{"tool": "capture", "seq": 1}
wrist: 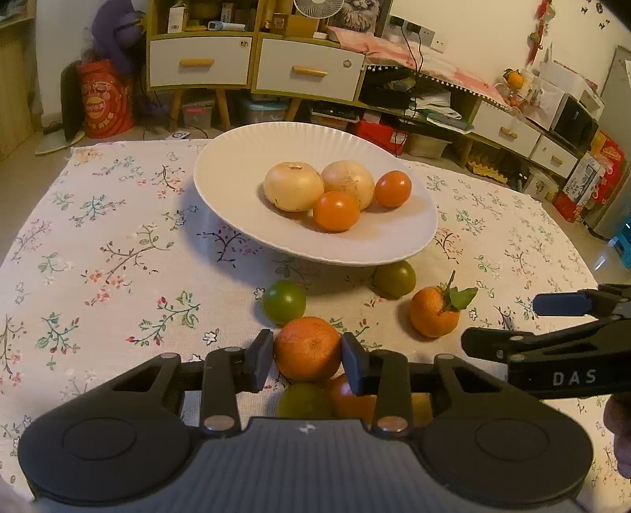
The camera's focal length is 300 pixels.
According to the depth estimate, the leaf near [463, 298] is 18.4 centimeters from the camera.
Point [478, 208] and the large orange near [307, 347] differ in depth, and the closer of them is the large orange near [307, 347].
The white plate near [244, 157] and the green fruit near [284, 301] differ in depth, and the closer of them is the green fruit.
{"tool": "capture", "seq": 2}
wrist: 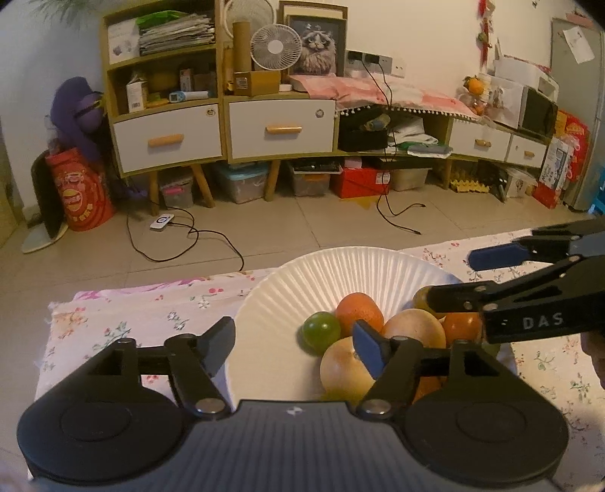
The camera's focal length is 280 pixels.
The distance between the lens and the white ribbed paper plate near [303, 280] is 22.7 centimeters.
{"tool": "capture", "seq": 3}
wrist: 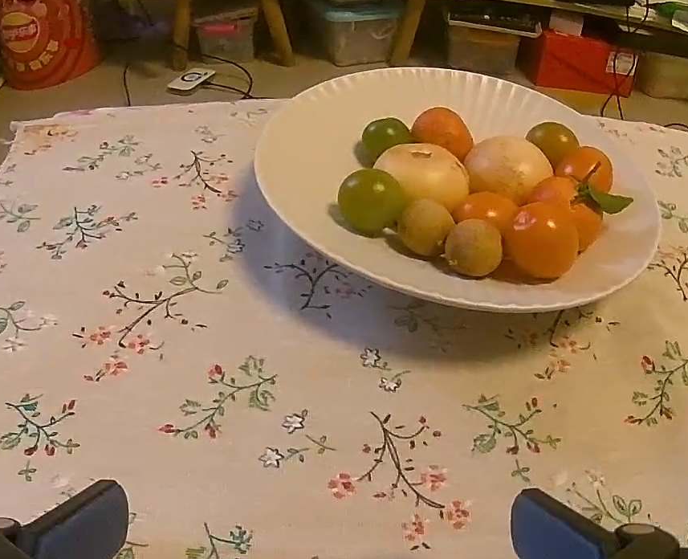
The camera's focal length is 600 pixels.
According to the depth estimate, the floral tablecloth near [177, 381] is 24.6 centimeters from the camera.
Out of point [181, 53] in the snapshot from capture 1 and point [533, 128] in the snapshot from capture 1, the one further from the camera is point [533, 128] in the snapshot from capture 1.
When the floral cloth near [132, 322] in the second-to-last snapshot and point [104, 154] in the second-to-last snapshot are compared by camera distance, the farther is point [104, 154] in the second-to-last snapshot.
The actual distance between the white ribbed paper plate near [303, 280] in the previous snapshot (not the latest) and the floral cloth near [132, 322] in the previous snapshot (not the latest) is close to 16.0 centimeters.
